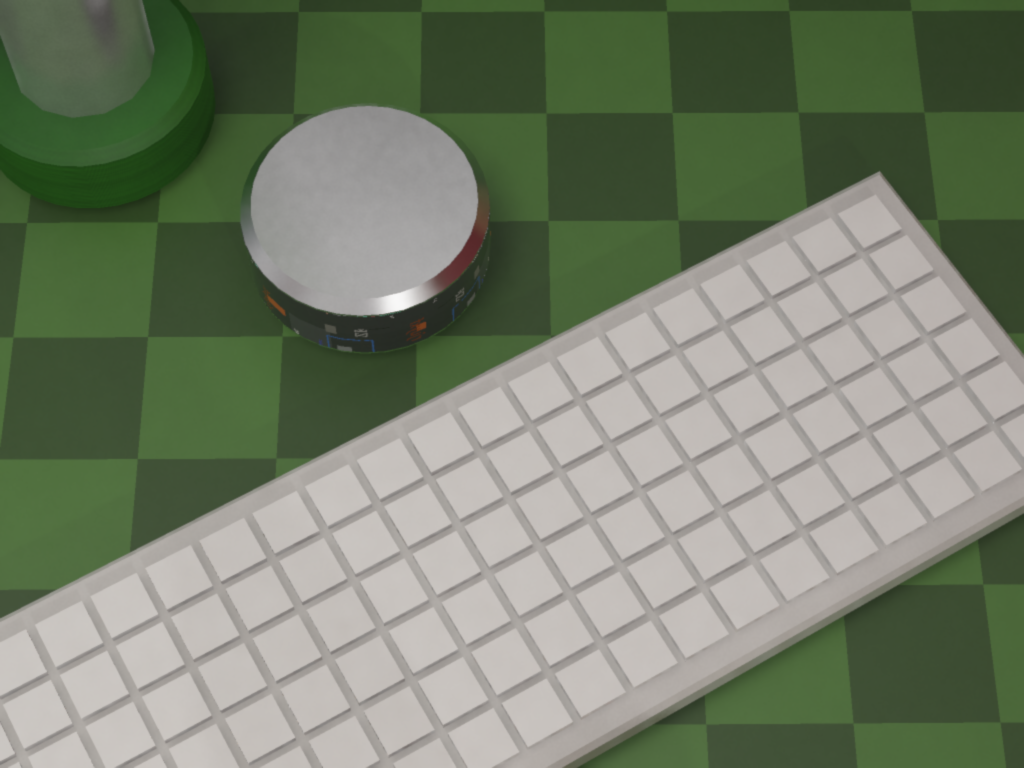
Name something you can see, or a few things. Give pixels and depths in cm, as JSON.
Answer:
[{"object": "keyboard", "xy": [559, 528], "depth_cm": 63.6}]

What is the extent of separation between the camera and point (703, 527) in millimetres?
636

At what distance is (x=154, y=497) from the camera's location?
25.91 inches

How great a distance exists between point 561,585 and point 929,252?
0.587 feet

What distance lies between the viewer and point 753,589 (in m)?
0.627

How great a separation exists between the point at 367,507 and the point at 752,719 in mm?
140

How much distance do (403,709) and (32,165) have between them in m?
0.233

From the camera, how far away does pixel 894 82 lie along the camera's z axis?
2.417 feet

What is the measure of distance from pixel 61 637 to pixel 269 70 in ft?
0.771

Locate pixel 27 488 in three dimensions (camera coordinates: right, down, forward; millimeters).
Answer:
(-161, 35, 659)

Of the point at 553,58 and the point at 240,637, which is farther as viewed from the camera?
the point at 553,58

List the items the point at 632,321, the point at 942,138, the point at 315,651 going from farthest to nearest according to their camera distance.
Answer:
the point at 942,138 > the point at 632,321 > the point at 315,651

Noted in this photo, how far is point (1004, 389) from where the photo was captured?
660mm

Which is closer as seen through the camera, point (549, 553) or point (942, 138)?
point (549, 553)

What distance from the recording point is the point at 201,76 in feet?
2.287

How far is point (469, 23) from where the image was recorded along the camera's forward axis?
748 millimetres

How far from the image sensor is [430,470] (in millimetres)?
645

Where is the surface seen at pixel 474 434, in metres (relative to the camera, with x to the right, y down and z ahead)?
(-0.012, 0.017, 0.651)
